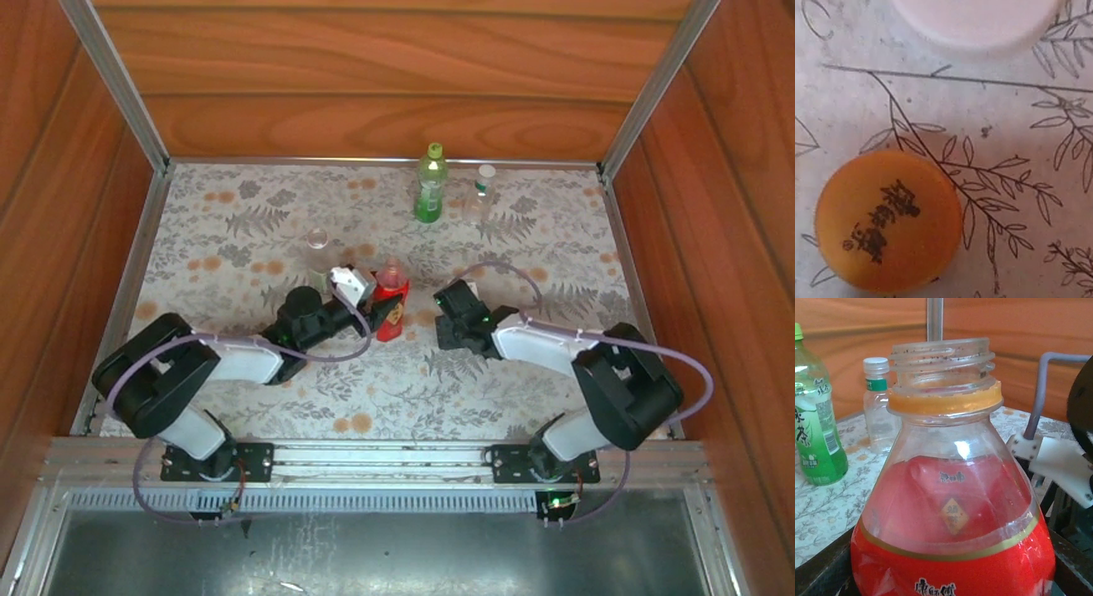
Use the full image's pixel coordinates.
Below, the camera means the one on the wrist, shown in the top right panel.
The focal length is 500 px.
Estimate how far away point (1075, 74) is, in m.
0.114
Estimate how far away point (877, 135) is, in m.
0.111
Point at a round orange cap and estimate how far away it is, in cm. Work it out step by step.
Position in the image: (890, 225)
Opposite edges: (815, 223), (961, 223)
Size in pixels = 961 - 815 = 146 px
Actual size ≈ 2.9 cm
Depth = focal length * actual size / size in pixels = 500 * 2.9 / 146 = 9.9 cm
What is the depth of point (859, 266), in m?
0.097
